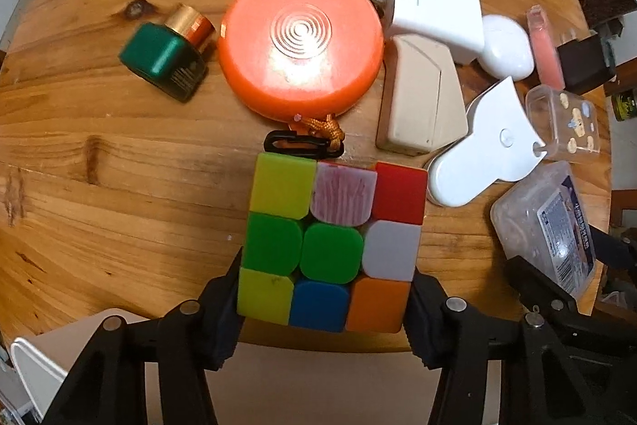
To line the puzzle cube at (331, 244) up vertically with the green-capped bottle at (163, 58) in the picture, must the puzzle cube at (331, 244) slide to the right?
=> no
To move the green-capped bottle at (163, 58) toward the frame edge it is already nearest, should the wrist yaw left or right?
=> right
